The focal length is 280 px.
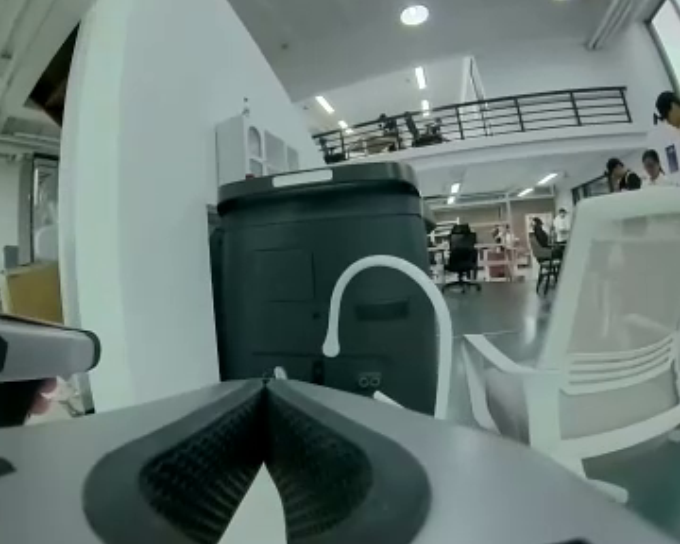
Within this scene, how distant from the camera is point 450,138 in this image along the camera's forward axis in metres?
5.369

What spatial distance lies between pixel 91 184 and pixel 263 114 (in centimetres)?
228.8

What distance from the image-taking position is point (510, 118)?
15.280 ft

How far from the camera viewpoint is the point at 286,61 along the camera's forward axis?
4655 mm

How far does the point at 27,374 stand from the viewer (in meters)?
0.094

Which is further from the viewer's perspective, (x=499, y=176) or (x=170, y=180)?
(x=499, y=176)

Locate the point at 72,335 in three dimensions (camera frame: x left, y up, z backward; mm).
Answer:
(151, -42, -119)

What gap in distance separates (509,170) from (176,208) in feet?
20.319

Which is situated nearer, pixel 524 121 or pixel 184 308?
pixel 184 308

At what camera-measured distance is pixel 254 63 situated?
7.734 feet

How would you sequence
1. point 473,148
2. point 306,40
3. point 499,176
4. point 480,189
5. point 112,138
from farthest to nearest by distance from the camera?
point 480,189, point 499,176, point 473,148, point 306,40, point 112,138

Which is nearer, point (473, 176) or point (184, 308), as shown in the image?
point (184, 308)

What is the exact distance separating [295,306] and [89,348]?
53.1cm

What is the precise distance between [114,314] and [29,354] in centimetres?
40.7

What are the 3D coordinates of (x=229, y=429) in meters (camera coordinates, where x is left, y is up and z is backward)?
(0.036, -0.056, -0.088)

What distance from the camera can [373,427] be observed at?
0.078m

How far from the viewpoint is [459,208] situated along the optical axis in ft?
20.752

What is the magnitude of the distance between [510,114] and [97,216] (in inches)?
242.50

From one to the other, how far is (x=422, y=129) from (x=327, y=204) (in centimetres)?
583.6

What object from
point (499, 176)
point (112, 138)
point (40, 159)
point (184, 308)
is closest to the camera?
point (112, 138)

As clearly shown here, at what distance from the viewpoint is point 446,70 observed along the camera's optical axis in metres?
4.962

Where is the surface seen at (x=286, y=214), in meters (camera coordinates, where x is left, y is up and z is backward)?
(0.122, 0.134, -0.642)

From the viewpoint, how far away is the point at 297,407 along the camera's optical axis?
9.2 centimetres
